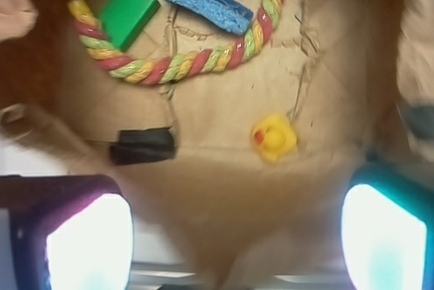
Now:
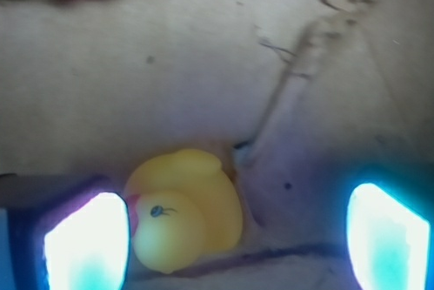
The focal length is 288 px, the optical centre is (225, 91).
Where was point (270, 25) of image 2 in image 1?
[290, 67]
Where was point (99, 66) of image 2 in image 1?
[235, 92]
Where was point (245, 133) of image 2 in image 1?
[290, 106]
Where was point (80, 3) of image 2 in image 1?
[226, 72]
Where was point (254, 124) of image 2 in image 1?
[293, 102]
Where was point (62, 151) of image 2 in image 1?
[225, 126]
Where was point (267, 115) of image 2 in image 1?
[297, 98]
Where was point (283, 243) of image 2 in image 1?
[315, 148]
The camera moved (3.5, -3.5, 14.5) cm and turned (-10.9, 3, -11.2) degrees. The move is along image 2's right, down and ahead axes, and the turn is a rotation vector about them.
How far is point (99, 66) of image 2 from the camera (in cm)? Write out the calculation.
Same point in image 1: (235, 92)
Lens distortion: small
Corrected for the turn = (235, 92) rotated by (10.9, -3, 11.2) degrees = (225, 37)
Parallax in x = 225 - 99 = 126 px
Pixels from centre = 225 - 225 = 0 px
Depth = (focal length · move right - pixels from centre · move ahead) / parallax = (288 · 3.5 - 0 · 14.5) / 126 = (1008 - 0) / 126 = 1008 / 126 = 8.0 cm
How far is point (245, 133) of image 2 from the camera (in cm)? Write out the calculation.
Same point in image 1: (290, 106)
Lens distortion: small
Corrected for the turn = (290, 106) rotated by (10.9, -3, 11.2) degrees = (276, 62)
Parallax in y = 62 - 133 = -71 px
Pixels from centre = 62 - 91 = -29 px
Depth = (focal length · move down - pixels from centre · move ahead) / parallax = (288 · (-3.5) - (-29) · 14.5) / (-71) = (-1008 - (-420.5)) / (-71) = -587.5 / (-71) = 8.3 cm
